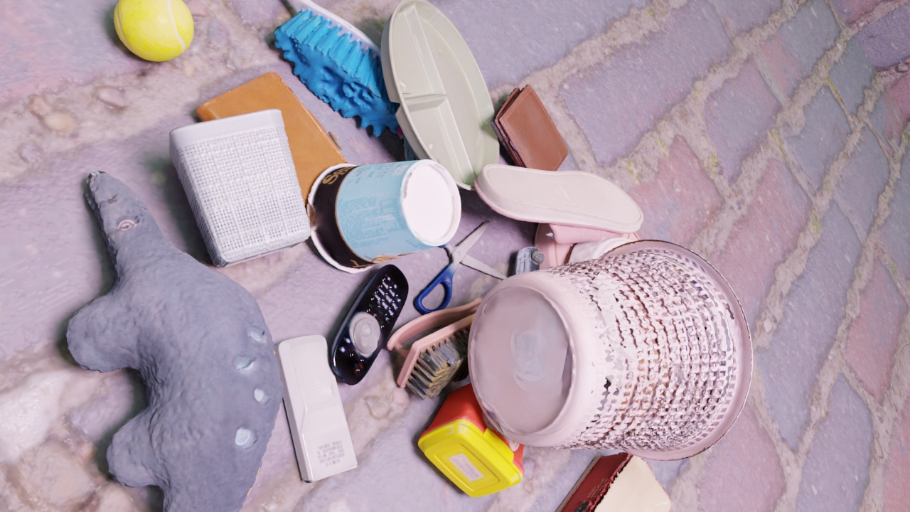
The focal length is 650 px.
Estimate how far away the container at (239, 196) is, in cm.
55.8
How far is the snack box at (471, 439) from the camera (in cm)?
64.3
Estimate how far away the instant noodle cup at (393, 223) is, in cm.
62.3
